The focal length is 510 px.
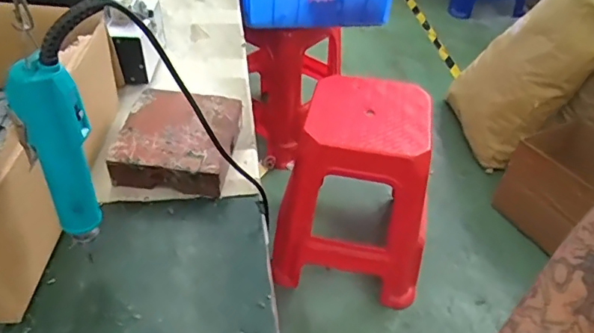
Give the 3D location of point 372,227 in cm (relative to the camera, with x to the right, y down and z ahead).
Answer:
(24.8, 19.9, 165.8)

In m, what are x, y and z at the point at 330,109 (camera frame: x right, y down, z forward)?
(0.075, -0.130, 1.149)

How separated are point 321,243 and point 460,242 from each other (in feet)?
1.549

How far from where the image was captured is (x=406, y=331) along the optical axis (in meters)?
1.265

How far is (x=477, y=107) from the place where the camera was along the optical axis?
1728 mm

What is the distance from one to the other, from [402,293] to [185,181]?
933 millimetres

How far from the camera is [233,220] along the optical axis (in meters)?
0.557

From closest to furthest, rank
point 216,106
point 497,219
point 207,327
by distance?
point 207,327 < point 216,106 < point 497,219

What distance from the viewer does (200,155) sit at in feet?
1.885

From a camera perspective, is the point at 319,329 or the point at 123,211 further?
the point at 319,329

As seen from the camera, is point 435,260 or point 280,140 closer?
point 435,260

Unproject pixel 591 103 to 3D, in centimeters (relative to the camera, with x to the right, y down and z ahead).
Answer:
(101.8, -21.9, 175.3)

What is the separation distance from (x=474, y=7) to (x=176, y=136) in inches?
88.86

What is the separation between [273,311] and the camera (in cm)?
48.4

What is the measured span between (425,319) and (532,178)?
507mm

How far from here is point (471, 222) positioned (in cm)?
157.5

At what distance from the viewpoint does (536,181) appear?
1.424 meters

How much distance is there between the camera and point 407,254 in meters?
1.288

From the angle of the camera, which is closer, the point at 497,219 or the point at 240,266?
the point at 240,266

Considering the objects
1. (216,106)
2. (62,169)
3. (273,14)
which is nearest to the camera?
(62,169)

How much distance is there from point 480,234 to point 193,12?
1.081 m

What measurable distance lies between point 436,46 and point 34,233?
2131mm

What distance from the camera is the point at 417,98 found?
123.5 centimetres
